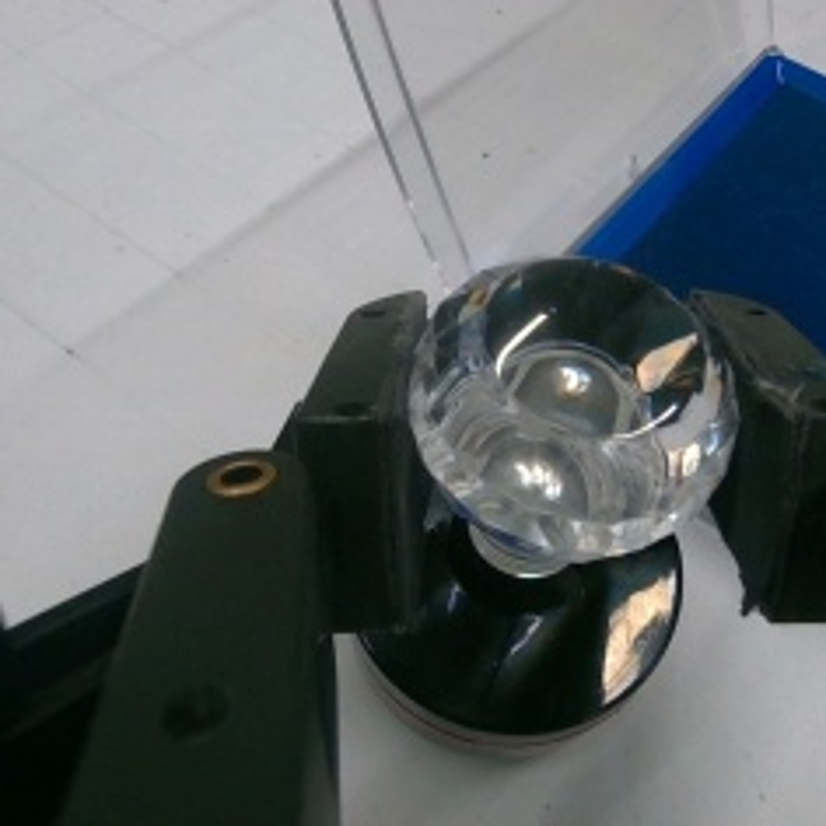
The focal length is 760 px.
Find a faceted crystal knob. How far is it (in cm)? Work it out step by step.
Pixel: (572, 397)
Endpoints: (420, 446), (726, 369)
Apparent span = sqrt((726 - 420)^2 + (446 - 369)^2) = 316 px
Actual span: about 4.0 cm
Depth = focal length * actual span / apparent span = 760 * 4.0 / 316 = 9.6 cm
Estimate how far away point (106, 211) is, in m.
0.191
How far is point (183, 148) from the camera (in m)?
0.206
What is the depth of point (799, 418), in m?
0.082
